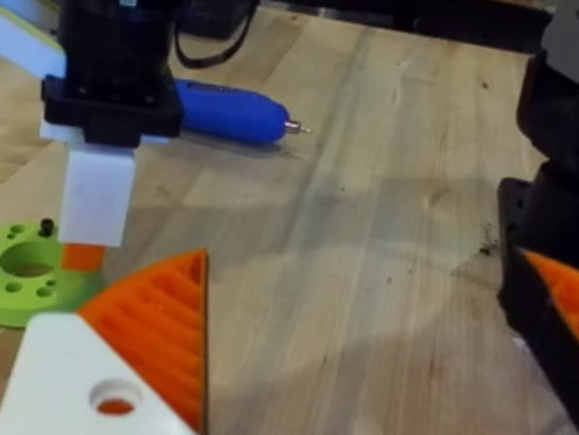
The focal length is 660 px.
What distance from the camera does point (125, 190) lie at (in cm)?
32.0

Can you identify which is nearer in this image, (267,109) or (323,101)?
(267,109)

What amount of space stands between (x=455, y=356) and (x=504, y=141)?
34.6cm

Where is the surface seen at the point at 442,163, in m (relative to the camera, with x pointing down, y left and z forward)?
(-0.050, -0.141, 0.642)

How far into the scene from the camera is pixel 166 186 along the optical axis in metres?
0.533

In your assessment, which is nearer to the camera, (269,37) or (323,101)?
(323,101)

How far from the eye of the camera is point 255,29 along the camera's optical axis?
906 millimetres

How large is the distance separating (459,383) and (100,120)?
25.7cm

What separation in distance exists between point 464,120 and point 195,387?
26.15 inches

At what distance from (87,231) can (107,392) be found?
230 millimetres

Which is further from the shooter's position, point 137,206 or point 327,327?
point 137,206

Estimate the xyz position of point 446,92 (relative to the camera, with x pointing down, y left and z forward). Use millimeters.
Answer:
(-143, -178, 797)

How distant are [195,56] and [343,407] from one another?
536 mm

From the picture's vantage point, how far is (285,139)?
63.9cm

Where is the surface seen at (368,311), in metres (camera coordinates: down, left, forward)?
(0.062, -0.051, 0.443)

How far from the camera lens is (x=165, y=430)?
0.101 metres

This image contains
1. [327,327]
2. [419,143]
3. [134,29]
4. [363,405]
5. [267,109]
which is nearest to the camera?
[134,29]

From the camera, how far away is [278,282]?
453 millimetres

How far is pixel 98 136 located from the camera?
30.8 cm

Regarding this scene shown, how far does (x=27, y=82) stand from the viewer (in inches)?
26.11

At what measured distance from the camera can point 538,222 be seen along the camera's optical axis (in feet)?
1.486

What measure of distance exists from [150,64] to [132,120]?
2.9cm

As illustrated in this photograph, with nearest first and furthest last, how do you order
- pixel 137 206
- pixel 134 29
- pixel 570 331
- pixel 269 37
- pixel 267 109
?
1. pixel 570 331
2. pixel 134 29
3. pixel 137 206
4. pixel 267 109
5. pixel 269 37
